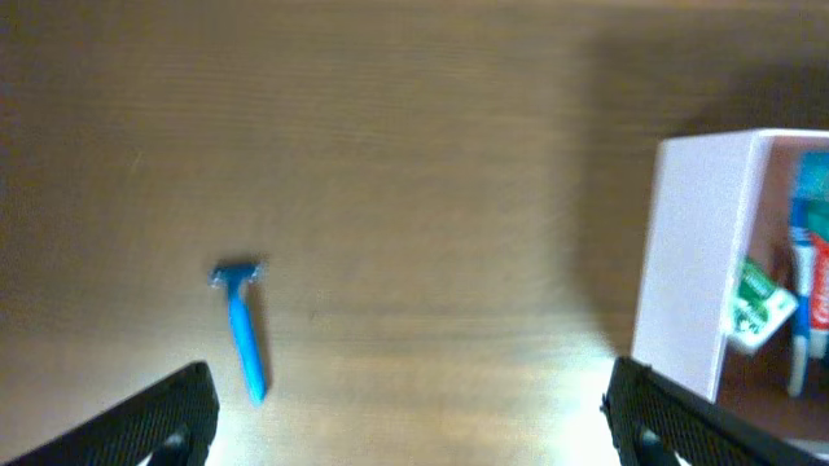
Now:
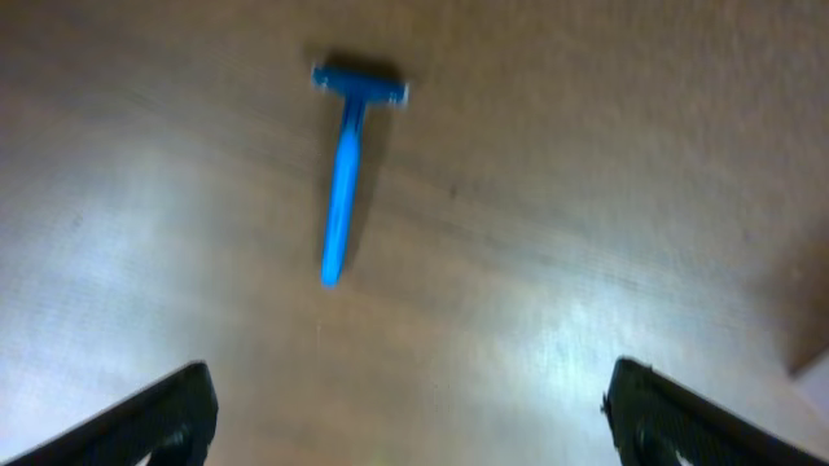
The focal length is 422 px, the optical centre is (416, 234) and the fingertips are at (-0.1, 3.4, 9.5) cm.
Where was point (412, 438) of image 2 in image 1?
out of view
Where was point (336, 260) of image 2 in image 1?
[254, 384]
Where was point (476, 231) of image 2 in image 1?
[336, 333]
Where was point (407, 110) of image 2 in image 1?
[268, 278]
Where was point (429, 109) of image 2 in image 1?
[279, 272]
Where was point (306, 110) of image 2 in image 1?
[213, 300]
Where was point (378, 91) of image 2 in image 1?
[246, 274]
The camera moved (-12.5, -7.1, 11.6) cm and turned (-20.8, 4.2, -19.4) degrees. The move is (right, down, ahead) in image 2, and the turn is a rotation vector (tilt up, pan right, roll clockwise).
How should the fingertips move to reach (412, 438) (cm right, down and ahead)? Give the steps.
Match in image 1: out of view, so can't triangulate
Estimated depth ~ 32.0 cm
Right of the camera = (x - centre x) * depth / focal length = (412 - 416) * 32.0 / 422 = -0.3 cm
Down from the camera = (y - centre y) * depth / focal length = (438 - 234) * 32.0 / 422 = 15.5 cm
From the fingertips = (right, down, depth) - fingertips = (-0.3, 15.5, 32.0) - (-0.1, 3.4, 9.5) = (-0.2, 12.1, 22.5) cm
Is that point where the fingertips would close? no
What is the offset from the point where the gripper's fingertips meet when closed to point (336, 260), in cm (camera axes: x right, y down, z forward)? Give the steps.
Match in image 1: (254, 384)
Lens distortion: small
Corrected for the turn = (254, 384) rotated by (20.8, -4.2, 19.4) degrees = (209, 164)
Shift in x = 209 - 336 = -127 px
Pixels from centre = 209 - 416 = -207 px
Depth = (focal length * move right - pixels from centre * move ahead) / shift = (422 * (-12.5) - (-207) * 11.6) / (-127) = (-5275 - (-2401.2)) / (-127) = -2873.8 / (-127) = 22.6 cm
Right of the camera = (x - centre x) * depth / focal length = (336 - 416) * 22.6 / 422 = -4.3 cm
Down from the camera = (y - centre y) * depth / focal length = (260 - 234) * 22.6 / 422 = 1.4 cm
From the fingertips = (right, down, depth) - fingertips = (-4.3, 1.4, 22.6) - (-0.1, 3.4, 9.5) = (-4.2, -2.0, 13.1) cm
Is that point where the fingertips would close? no
